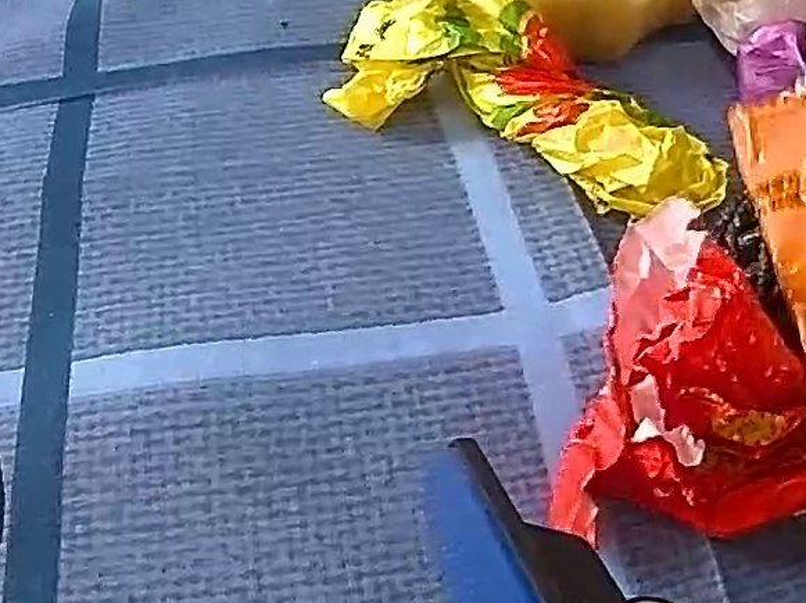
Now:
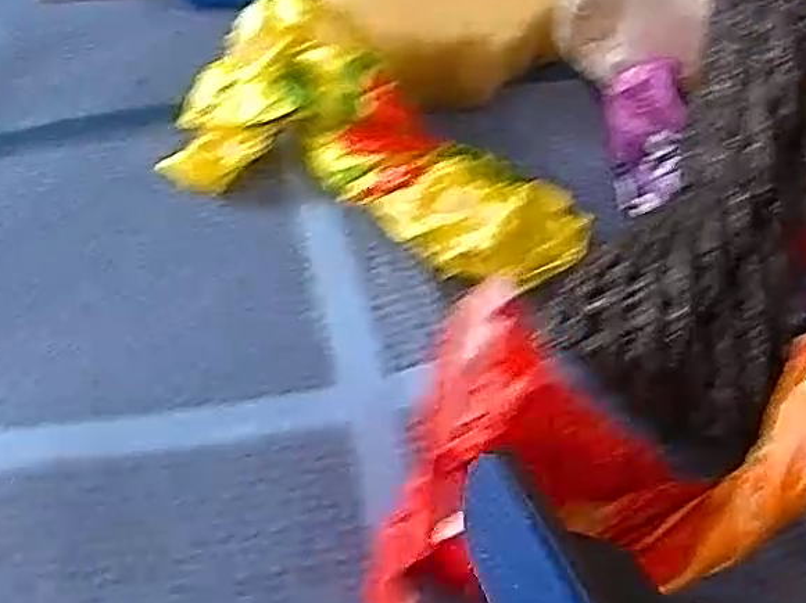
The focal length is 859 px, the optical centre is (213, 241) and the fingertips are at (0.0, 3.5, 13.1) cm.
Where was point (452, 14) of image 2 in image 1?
out of view
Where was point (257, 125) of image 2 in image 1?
[417, 62]
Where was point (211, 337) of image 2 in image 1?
[376, 262]
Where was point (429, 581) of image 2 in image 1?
[600, 496]
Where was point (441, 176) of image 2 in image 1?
[597, 116]
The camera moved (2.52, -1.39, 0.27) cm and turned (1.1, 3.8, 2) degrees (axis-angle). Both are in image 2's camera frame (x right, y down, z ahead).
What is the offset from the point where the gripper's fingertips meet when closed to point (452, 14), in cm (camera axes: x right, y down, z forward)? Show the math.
Same point in image 1: out of view, so can't triangulate
Depth ≈ 22.3 cm
Right of the camera ≈ 6.5 cm
Down from the camera ≈ -6.2 cm
Offset = (right, down, depth) − fingertips = (6.5, -6.2, 22.3) − (0.0, 3.5, 13.1) = (6.5, -9.7, 9.2) cm
Between the fingers? no
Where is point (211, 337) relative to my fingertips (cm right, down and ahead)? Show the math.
Same point in image 1: (376, 262)
Lens distortion: small
Corrected for the turn = (376, 262) rotated by (-1.1, -3.8, -2) degrees = (319, 274)
Disparity in x = 319 − 211 = 108 px
Pixels from centre = 319 − 213 = 106 px
Depth = (focal length × move right − pixels from centre × move ahead) / disparity = (859 × 2.52 − 106 × 0.27) / 108 = (2164.68 − 28.62) / 108 = 2136.06 / 108 = 19.8 cm
Right of the camera = (x − centre x) × depth / focal length = (211 − 213) × 19.8 / 859 = 0.0 cm
Down from the camera = (y − centre y) × depth / focal length = (337 − 241) × 19.8 / 859 = 2.2 cm
Offset = (right, down, depth) − fingertips = (0.0, 2.2, 19.8) − (0.0, 3.5, 13.1) = (0.0, -1.3, 6.7) cm
Between the fingers? no
